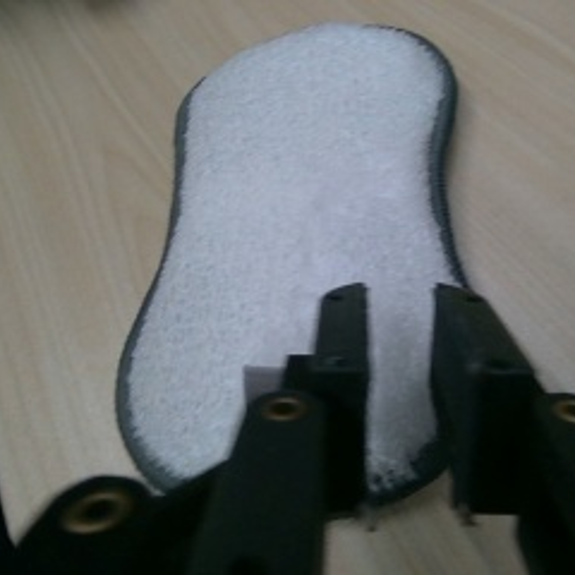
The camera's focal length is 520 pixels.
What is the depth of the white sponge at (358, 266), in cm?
15.5
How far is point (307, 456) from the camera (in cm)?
6.0
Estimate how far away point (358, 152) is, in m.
0.165
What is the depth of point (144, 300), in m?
0.155
